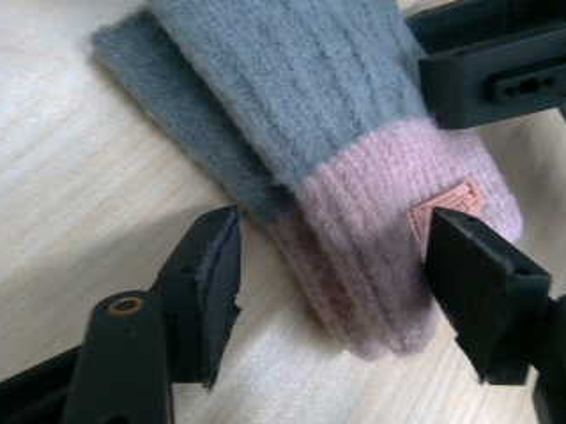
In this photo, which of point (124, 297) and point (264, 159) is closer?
point (124, 297)

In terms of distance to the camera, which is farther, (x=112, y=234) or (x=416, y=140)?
(x=416, y=140)

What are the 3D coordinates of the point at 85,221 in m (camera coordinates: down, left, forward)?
(0.002, 0.046, 0.092)

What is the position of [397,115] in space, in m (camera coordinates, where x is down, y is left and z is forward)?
(-0.030, -0.035, 0.116)

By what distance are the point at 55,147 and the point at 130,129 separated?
0.058 feet

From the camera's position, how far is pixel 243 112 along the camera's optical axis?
0.100m

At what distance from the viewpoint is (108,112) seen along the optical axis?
9.9cm

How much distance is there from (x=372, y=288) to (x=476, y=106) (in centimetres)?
6.3

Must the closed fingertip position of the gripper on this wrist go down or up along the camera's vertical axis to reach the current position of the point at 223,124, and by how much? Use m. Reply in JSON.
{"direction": "up", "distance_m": 0.030}

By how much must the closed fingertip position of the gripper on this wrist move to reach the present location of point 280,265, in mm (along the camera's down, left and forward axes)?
(10, 16, 3)

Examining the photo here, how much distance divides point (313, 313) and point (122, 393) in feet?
0.252

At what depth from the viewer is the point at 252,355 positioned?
0.106m

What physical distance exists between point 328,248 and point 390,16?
0.081 meters

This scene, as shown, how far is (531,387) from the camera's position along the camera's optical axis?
0.547 feet

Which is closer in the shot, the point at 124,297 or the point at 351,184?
the point at 124,297

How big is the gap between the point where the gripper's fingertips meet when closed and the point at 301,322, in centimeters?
2.9

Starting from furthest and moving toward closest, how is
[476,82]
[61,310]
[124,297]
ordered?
1. [476,82]
2. [61,310]
3. [124,297]

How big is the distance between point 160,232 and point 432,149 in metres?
0.085

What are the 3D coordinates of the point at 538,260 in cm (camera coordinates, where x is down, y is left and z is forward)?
(2.5, -13.1, 18.9)

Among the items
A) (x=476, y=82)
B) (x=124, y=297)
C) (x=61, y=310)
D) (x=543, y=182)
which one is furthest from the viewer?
(x=543, y=182)

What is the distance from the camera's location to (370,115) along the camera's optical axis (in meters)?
0.112

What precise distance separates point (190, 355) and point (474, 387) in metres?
0.131

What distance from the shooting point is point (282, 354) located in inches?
4.34

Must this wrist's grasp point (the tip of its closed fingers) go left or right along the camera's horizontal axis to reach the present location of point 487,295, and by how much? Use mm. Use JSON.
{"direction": "right", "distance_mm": 25}

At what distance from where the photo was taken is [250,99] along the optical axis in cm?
10.0

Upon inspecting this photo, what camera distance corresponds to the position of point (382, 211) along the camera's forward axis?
4.29 inches

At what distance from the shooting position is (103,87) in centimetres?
9.9
